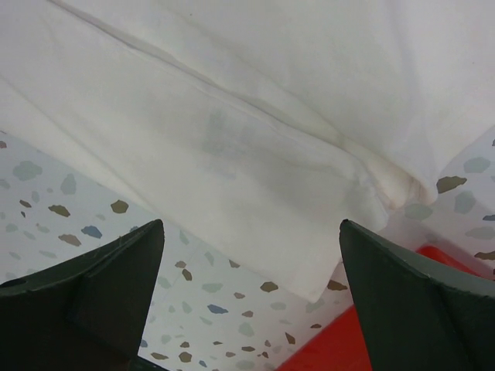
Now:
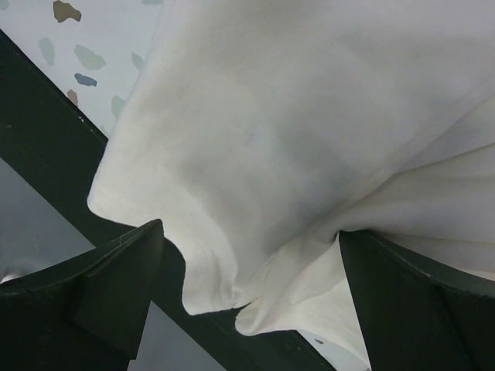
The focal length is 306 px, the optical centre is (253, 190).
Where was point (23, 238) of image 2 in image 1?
out of view
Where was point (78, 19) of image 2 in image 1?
out of view
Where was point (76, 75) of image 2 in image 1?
out of view
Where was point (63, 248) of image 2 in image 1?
out of view
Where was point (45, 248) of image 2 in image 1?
out of view
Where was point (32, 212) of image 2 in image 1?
out of view
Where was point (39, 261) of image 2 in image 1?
out of view
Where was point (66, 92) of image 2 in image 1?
out of view
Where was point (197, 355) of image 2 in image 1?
out of view
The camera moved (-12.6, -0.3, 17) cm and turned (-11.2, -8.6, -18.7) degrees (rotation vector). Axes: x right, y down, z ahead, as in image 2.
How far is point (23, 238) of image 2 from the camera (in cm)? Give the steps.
In image 1: out of view, so can't triangulate
Estimated depth: about 33.1 cm
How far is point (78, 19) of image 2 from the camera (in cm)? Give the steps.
In image 1: out of view, so can't triangulate
Estimated depth: about 15.3 cm
